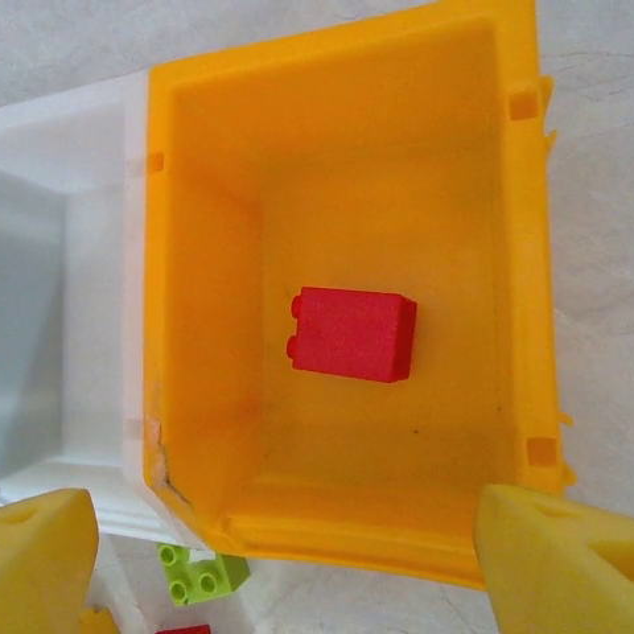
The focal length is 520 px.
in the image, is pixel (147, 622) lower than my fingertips Yes.
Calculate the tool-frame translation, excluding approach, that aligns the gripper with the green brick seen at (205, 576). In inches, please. Shift 1.3in left and 5.0in down.
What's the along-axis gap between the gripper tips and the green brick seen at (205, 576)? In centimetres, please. 8.3cm in the pointing direction.
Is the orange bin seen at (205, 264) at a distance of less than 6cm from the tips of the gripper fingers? No.
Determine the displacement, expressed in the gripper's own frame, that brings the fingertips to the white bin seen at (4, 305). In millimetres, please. You'd move 134mm left, 33mm down and 160mm forward.
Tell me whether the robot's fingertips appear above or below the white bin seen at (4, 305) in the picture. In the picture, the robot's fingertips are below the white bin seen at (4, 305).
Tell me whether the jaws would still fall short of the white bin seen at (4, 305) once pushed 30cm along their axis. No.
